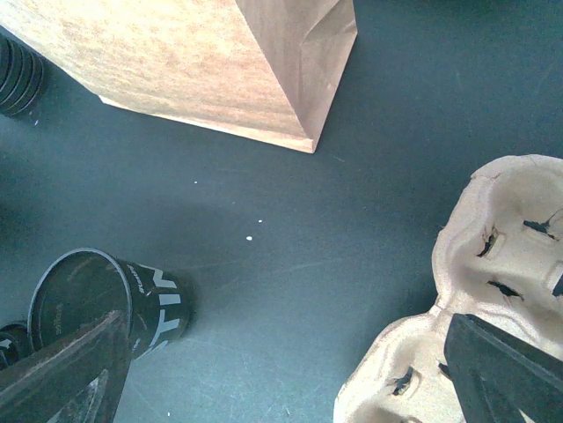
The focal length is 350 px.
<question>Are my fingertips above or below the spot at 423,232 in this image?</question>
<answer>below</answer>
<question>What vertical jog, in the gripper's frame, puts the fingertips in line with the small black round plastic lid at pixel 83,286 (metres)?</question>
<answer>down by 0.095</answer>
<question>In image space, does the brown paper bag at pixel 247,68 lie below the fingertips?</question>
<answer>no</answer>
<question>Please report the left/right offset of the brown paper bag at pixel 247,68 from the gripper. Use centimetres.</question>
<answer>left by 2.3</answer>
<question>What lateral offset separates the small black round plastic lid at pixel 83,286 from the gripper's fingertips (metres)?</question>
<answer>left by 0.155</answer>
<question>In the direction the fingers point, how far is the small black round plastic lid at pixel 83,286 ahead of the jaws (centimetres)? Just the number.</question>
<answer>13.7</answer>
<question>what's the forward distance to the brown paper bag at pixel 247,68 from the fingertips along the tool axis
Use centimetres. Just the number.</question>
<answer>14.0</answer>
